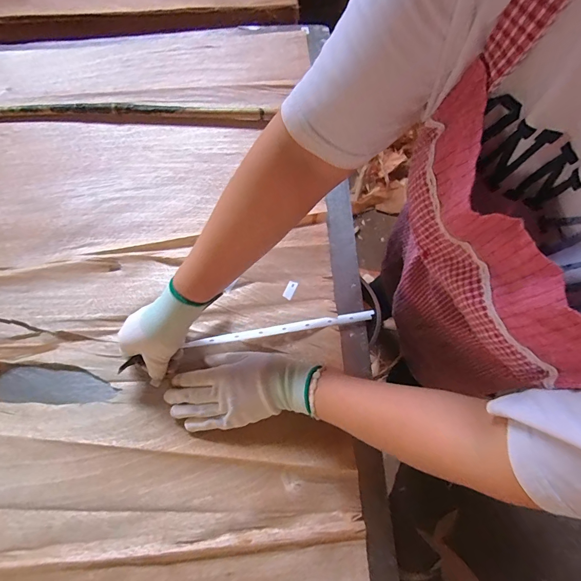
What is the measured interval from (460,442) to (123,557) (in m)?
0.391

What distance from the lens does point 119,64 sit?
0.660 meters

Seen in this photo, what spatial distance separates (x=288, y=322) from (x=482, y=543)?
1.207 meters

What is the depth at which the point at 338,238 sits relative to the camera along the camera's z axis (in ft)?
1.811

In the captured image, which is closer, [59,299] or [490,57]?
[490,57]

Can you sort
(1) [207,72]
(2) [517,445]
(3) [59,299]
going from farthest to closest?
(1) [207,72] → (3) [59,299] → (2) [517,445]

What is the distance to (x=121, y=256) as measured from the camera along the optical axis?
51.8 cm

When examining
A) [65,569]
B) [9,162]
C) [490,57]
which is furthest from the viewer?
[9,162]

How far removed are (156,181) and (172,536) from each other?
1.623 ft

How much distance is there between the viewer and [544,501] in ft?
0.788

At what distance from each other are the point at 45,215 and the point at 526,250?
0.628 m

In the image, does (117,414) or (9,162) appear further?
(9,162)

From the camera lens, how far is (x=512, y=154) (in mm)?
227

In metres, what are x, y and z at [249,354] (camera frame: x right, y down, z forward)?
(-0.053, 0.082, 0.451)

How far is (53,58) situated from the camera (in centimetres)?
67.6

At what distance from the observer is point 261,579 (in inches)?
15.59

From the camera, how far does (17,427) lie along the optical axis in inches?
17.42

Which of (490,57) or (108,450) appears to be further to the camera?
(108,450)

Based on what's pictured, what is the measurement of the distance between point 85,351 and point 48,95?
0.477m

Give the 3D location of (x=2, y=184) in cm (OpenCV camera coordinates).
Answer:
(-46.7, -17.2, 56.8)

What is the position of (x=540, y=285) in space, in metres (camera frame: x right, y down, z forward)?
(0.159, -0.003, 0.223)

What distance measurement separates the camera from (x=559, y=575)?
114.7 cm

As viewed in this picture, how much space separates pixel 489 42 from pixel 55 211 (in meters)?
0.594
